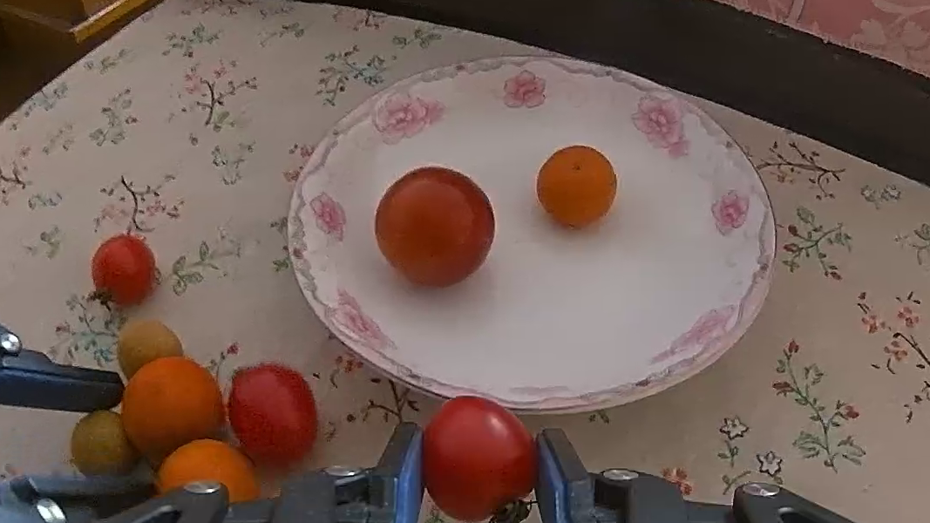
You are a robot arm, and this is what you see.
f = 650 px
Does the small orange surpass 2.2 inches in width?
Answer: no
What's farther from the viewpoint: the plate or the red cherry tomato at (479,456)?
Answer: the plate
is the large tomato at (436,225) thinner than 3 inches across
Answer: yes
